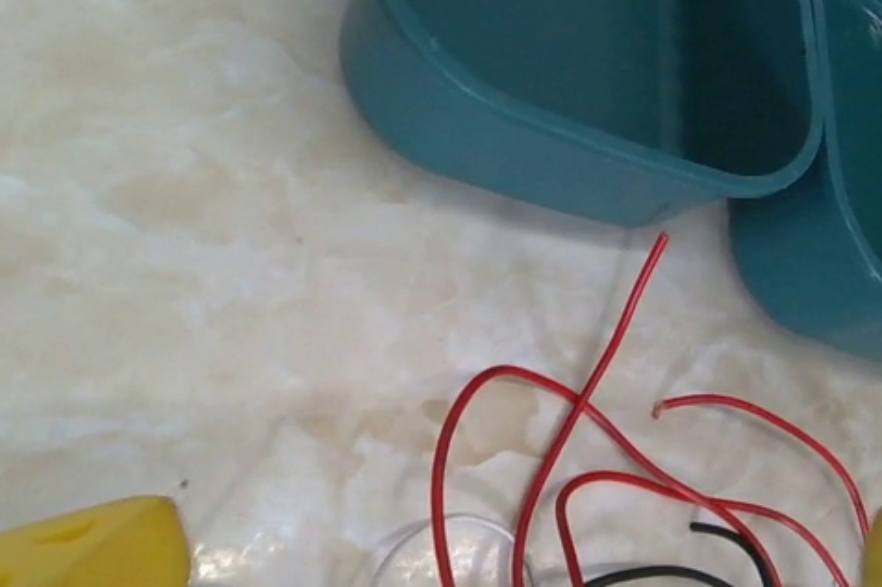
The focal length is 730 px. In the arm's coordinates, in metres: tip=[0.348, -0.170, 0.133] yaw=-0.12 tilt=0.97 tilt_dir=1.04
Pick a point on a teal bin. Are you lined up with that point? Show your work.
Teal bin: pixel (579, 21)
Going straight down, the gripper lands at: (293, 557)
Gap right in the picture ≈ 0.087 m
Gap up in the picture ≈ 0.206 m
Picture right, in the arm's axes = (cos(yaw), sin(yaw)) = (cos(-0.12), sin(-0.12)) = (0.993, -0.120)
Picture up, in the arm's axes = (-sin(yaw), cos(yaw)) = (0.120, 0.993)
Move = gap right · picture right + gap up · picture up = 0.087 · (0.993, -0.120) + 0.206 · (0.120, 0.993) = (0.111, 0.194) m
Target = tip + move = (0.348, -0.170) + (0.111, 0.194) = (0.459, 0.024) m
Distance to move = √(0.111² + 0.194²) = 0.224 m
Lined up (within 0.02 m)? 0.224 ≥ 0.02, so no
